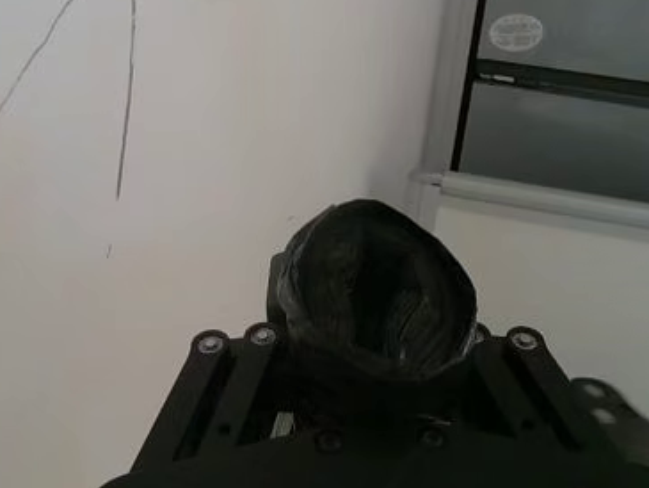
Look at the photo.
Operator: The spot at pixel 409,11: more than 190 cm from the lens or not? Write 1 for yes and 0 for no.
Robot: 0
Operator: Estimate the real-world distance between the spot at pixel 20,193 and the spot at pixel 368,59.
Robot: 47.9 cm
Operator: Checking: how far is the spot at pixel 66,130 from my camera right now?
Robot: 25.3 cm
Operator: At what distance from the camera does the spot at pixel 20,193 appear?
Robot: 23.9 cm
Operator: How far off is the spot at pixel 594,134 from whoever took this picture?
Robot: 112.4 cm
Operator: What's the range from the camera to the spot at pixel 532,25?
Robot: 109.0 cm
